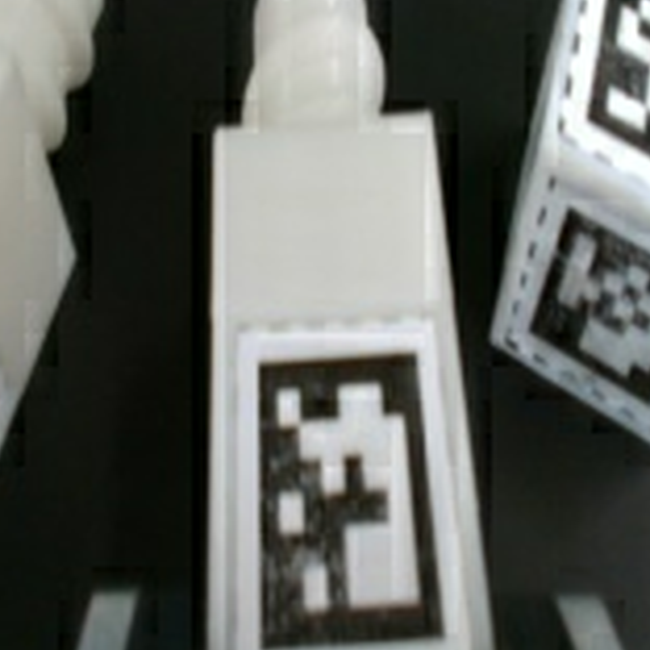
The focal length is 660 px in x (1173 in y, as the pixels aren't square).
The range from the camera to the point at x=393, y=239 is 78 mm.
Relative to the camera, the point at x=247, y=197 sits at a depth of 81 mm.
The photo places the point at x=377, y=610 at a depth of 72 mm.
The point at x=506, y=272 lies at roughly 110 mm from the camera.
